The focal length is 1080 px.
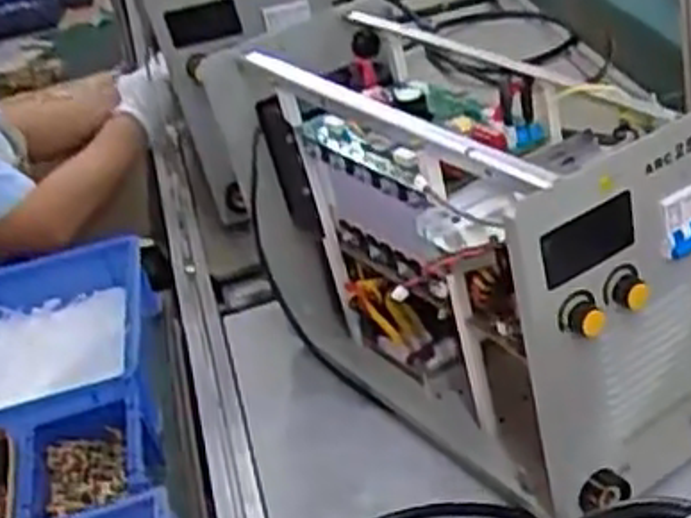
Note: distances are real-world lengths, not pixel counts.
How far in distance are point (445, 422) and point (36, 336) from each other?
0.468m

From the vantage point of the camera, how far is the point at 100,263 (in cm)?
127.2

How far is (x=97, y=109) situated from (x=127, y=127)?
0.153 ft

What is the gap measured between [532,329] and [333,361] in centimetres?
40.6

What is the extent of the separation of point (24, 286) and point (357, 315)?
0.452 m

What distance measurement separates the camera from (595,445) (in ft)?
2.645

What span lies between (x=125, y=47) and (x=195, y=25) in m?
0.939

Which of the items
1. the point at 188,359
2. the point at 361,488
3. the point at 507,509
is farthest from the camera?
the point at 188,359

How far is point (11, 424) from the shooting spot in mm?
1012

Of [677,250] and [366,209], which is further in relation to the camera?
[366,209]

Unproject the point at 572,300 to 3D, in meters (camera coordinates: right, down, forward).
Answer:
(0.153, 0.028, 0.716)

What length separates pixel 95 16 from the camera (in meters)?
2.259

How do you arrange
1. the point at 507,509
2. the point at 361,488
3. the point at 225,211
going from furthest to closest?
the point at 225,211
the point at 361,488
the point at 507,509

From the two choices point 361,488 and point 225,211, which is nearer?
point 361,488

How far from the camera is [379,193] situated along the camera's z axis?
3.016 ft

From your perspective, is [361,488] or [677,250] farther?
[361,488]

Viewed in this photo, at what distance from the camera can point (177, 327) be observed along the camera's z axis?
125.8 centimetres

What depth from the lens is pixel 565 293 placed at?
27.98 inches

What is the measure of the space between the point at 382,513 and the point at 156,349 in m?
0.401

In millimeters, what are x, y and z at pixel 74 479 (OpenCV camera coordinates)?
(-229, 193, 972)

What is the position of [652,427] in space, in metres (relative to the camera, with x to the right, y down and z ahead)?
(0.241, 0.132, 0.815)

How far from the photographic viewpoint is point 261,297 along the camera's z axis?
126.3cm

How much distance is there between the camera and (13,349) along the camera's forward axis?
1.192 metres
